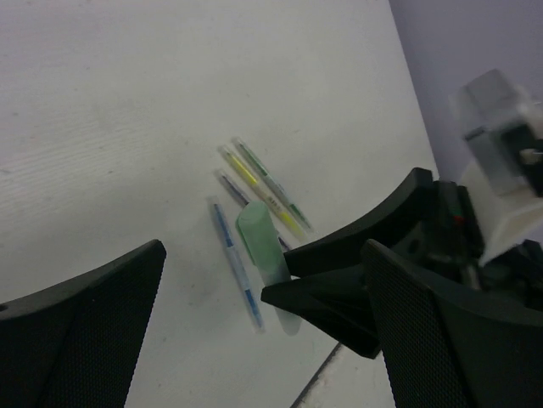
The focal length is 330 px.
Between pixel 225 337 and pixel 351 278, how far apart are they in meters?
0.187

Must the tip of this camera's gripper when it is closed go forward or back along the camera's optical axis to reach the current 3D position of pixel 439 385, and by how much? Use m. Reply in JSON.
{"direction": "back", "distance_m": 0.067}

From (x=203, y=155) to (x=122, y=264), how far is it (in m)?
0.222

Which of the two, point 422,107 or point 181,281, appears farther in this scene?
point 422,107

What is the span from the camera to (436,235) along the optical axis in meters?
0.155

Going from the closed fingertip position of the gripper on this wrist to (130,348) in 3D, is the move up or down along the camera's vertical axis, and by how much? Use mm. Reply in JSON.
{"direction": "down", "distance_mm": 26}

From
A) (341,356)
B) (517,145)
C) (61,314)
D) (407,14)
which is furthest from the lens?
(407,14)

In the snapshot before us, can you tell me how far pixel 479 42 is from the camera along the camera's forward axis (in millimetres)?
619

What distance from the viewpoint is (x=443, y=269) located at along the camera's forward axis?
0.147 meters

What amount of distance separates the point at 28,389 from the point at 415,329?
0.096 m

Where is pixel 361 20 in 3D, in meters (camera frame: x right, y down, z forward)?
(0.144, -0.317, 0.561)

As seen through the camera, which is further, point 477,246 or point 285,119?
point 285,119

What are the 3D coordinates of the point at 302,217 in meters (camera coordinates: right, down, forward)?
(0.031, 0.013, 0.410)

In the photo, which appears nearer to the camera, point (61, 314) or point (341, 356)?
point (61, 314)

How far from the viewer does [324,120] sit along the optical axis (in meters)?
0.463

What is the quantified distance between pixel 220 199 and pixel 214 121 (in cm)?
7.9

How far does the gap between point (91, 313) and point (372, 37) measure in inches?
24.80

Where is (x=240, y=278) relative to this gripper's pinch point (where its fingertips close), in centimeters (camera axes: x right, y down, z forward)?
(-2.9, 4.9, 19.1)

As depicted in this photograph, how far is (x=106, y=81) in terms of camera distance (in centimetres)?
26.6

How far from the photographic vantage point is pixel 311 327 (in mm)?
407

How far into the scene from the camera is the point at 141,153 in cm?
28.1

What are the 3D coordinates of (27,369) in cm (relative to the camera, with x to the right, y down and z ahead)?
(-5.3, 3.4, 6.9)

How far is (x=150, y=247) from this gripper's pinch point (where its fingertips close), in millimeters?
46

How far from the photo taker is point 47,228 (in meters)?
0.230

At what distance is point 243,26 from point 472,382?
0.397 meters

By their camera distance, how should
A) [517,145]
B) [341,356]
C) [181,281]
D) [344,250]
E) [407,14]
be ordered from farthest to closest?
[407,14] → [341,356] → [181,281] → [344,250] → [517,145]

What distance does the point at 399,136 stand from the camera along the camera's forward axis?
2.032 feet
